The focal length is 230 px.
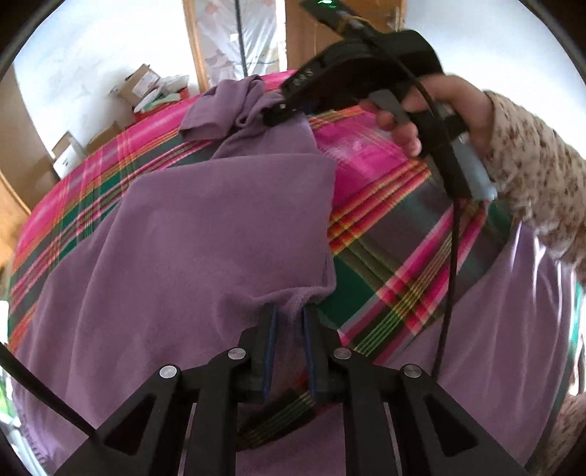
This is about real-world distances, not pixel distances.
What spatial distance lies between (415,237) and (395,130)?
3.35 inches

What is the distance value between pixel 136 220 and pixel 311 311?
0.491 feet

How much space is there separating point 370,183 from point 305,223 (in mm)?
88

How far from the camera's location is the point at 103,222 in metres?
0.158

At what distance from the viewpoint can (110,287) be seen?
0.128m

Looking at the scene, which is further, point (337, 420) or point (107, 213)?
point (107, 213)

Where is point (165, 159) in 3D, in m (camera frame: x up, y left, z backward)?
(0.112, 0.152, -0.225)

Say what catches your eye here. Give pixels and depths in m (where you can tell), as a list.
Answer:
- purple fleece garment (205,234): 0.143 m
- black cable (453,257)

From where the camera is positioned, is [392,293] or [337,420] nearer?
[337,420]

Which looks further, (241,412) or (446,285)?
(446,285)

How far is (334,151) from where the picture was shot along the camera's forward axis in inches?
8.47

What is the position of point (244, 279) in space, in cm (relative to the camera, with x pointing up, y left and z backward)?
(-1.6, 2.8, -13.1)

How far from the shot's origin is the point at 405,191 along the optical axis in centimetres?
18.5

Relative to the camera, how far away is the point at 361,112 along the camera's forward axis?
0.903 ft

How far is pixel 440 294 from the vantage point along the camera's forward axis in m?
0.134

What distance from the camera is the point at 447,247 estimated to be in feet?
0.504

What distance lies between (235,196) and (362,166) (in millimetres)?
129

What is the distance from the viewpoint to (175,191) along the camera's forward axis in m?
0.156
